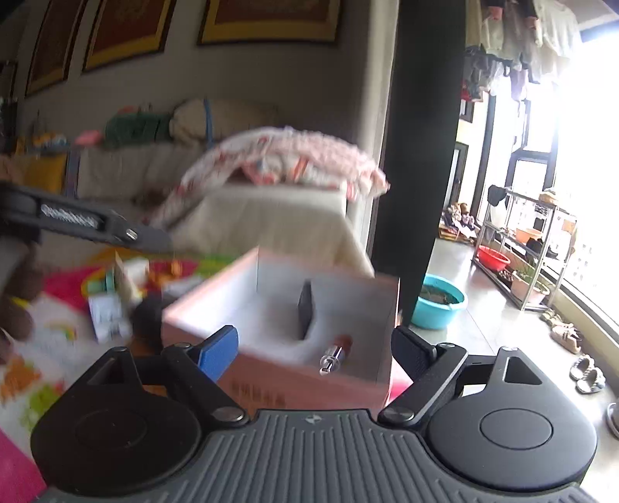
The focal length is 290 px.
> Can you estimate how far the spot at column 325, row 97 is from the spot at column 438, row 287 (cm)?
About 113.8 centimeters
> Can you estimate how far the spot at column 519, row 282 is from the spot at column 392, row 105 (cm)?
About 167.5 centimeters
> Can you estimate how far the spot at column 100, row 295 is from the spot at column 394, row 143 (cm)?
About 90.3 centimeters
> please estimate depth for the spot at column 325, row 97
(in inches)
About 42.9 inches
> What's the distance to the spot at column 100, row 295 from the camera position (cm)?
About 30.2 centimeters
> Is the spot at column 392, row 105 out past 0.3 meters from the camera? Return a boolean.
True
